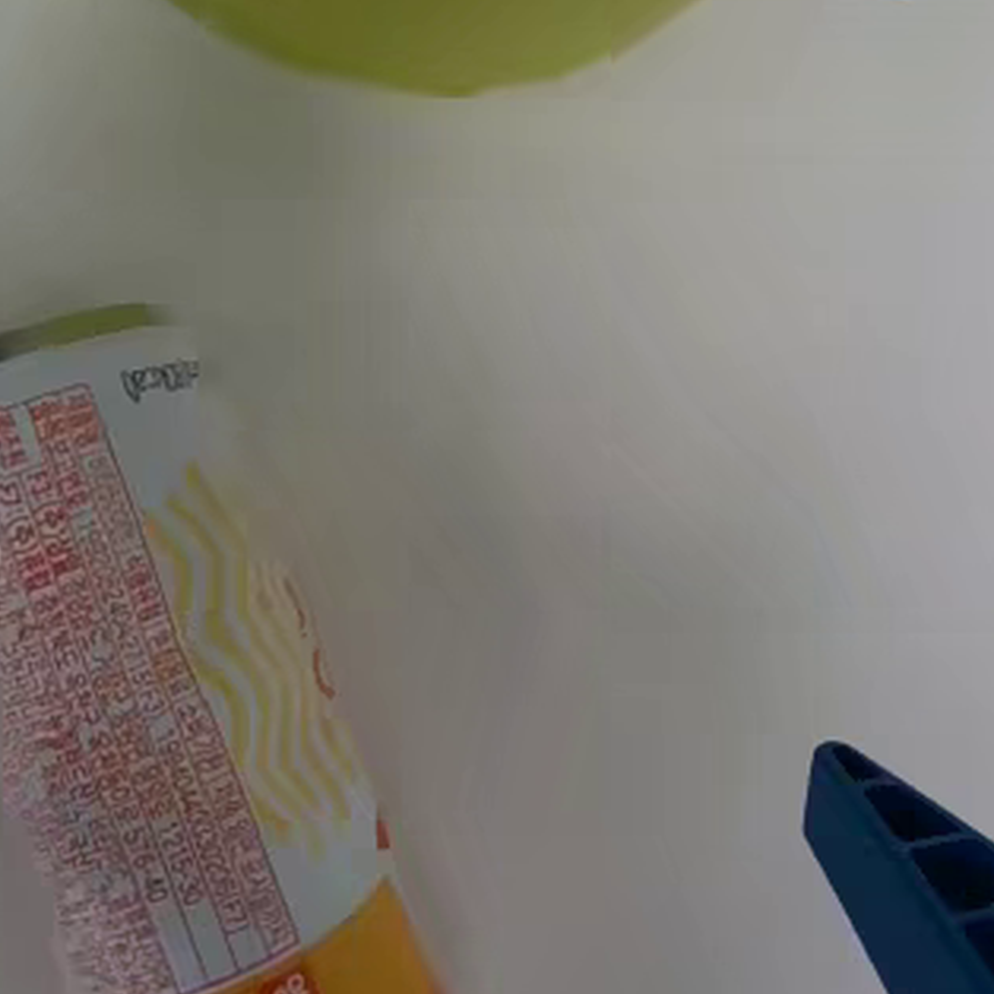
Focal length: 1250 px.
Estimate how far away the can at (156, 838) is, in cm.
16.8
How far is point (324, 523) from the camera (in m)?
0.216
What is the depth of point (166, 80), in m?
0.220
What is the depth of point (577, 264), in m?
0.230
